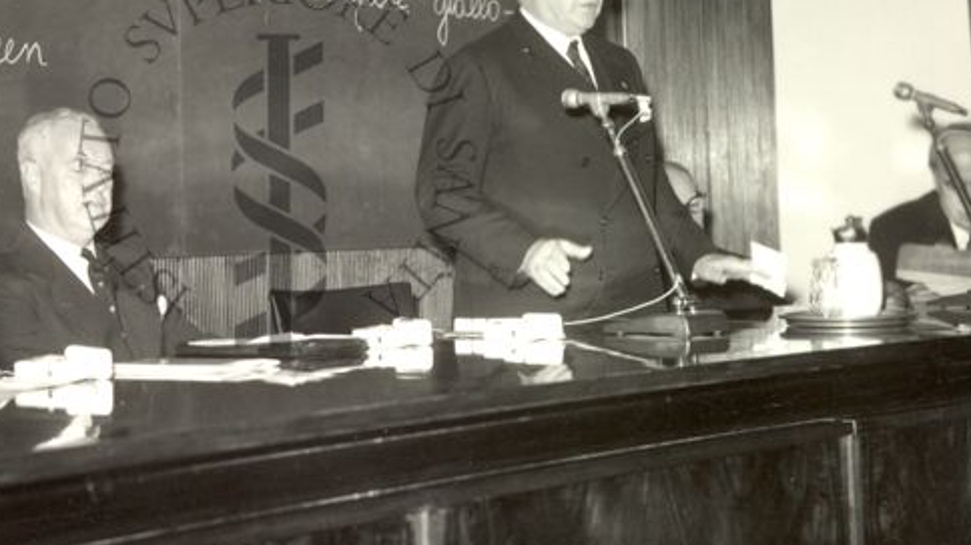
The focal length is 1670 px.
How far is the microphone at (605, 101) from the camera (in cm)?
279.3
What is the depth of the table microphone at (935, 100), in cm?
319.3
